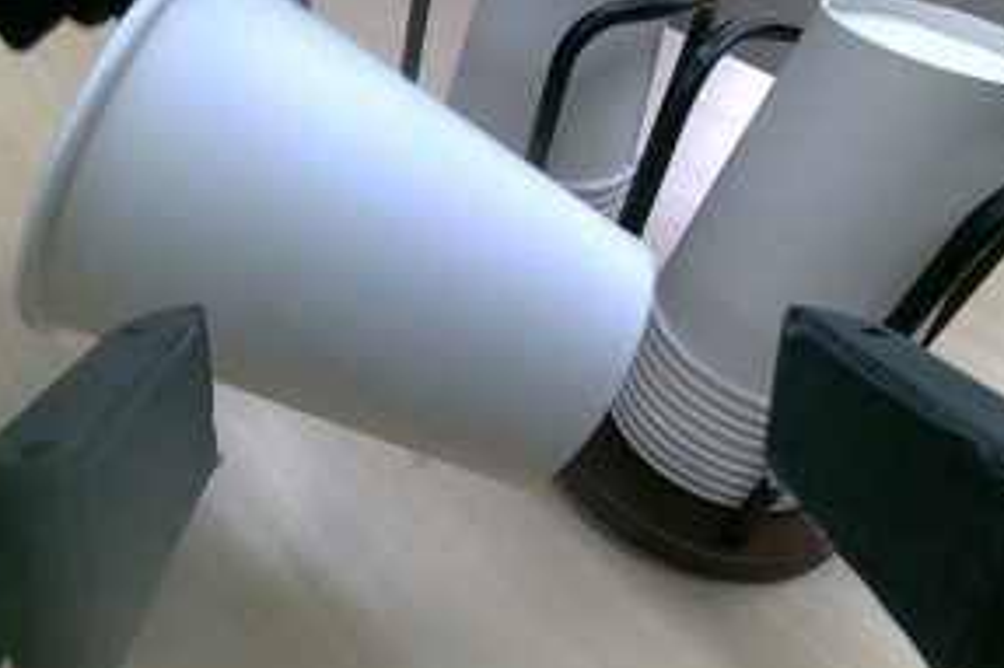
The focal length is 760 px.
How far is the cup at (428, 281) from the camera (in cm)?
11.2
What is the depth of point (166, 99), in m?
0.104
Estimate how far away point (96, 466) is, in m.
0.066
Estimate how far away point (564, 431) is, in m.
0.125
